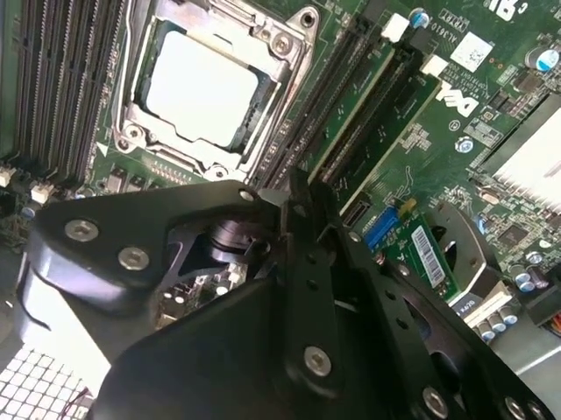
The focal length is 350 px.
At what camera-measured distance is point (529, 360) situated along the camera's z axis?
0.691 ft

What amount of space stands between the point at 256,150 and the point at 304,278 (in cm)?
9.9

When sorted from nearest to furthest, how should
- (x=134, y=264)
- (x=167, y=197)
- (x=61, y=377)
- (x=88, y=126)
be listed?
(x=134, y=264) → (x=167, y=197) → (x=88, y=126) → (x=61, y=377)

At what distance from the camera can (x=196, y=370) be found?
0.061 meters

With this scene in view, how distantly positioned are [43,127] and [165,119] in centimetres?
6.8

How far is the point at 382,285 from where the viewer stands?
98 mm

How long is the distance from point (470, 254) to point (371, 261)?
1.72 inches

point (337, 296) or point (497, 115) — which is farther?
point (497, 115)

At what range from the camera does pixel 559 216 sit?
0.180 m

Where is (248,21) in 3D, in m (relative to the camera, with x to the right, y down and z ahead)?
(-0.012, -0.076, 0.140)

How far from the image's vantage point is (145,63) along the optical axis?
152mm

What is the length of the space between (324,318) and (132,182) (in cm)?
14.6

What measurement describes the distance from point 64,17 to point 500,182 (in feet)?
0.713

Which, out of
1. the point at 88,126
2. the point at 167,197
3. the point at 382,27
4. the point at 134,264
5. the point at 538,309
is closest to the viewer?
the point at 134,264

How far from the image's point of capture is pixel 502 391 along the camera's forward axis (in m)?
0.082

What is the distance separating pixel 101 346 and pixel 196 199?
48 millimetres

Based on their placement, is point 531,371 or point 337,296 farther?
point 531,371

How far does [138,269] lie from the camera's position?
0.072m

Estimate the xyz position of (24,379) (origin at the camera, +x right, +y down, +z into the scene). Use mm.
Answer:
(-272, 184, 366)

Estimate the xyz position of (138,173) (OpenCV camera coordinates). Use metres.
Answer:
(-0.077, -0.018, 0.189)

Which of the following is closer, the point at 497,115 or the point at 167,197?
the point at 167,197

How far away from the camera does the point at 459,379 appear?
92mm

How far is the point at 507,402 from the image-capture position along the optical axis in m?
0.079
